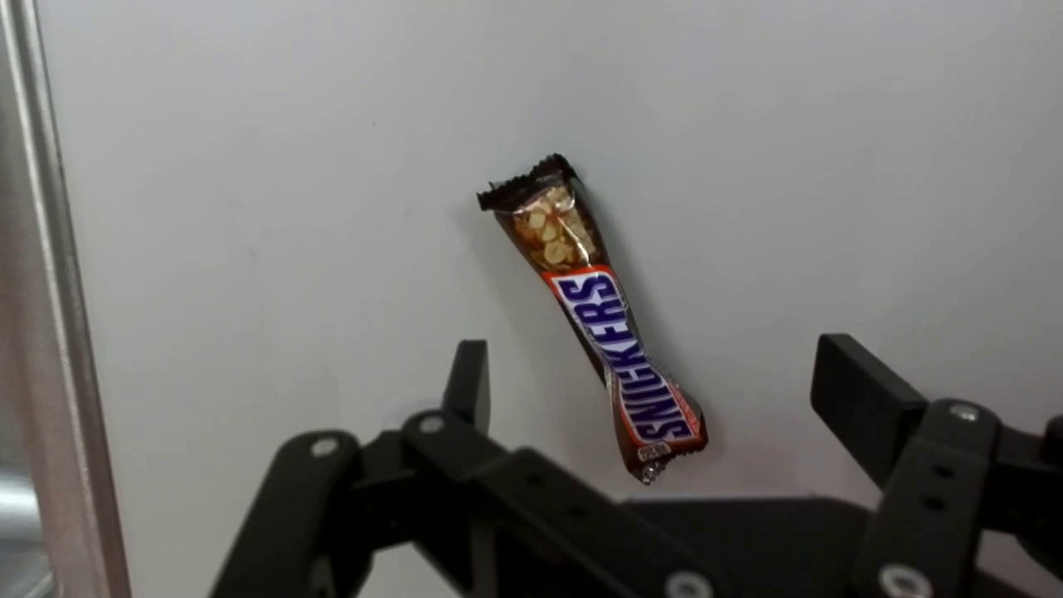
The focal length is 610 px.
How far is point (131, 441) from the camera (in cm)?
26.8
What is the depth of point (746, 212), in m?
0.229
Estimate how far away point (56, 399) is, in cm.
26.1
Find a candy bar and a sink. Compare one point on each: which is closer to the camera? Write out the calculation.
Candy bar: pixel (603, 323), depth ≈ 21.0 cm
Sink: pixel (58, 373), depth ≈ 25.7 cm
Compare the depths: 21.0 < 25.7
Closer: candy bar
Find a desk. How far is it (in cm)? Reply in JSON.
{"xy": [281, 249], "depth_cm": 23.7}
